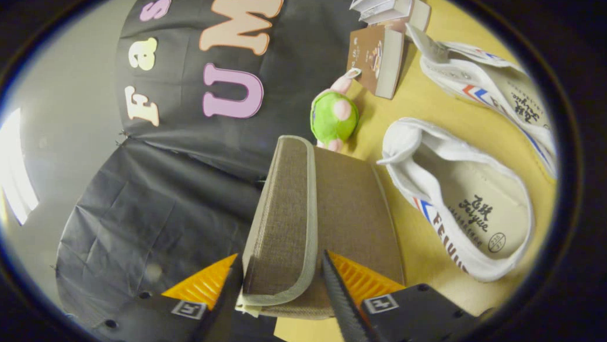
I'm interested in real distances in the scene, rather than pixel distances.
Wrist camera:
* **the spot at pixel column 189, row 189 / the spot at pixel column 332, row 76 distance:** 107 cm
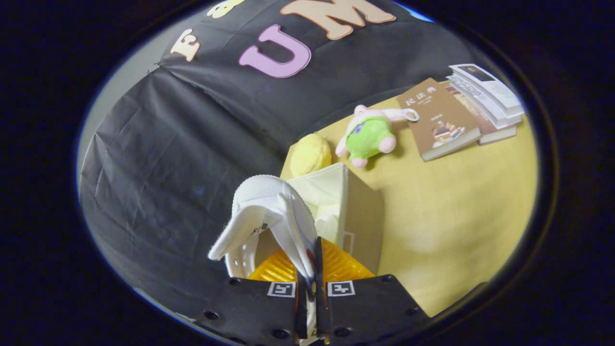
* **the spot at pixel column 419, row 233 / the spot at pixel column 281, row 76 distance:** 91 cm
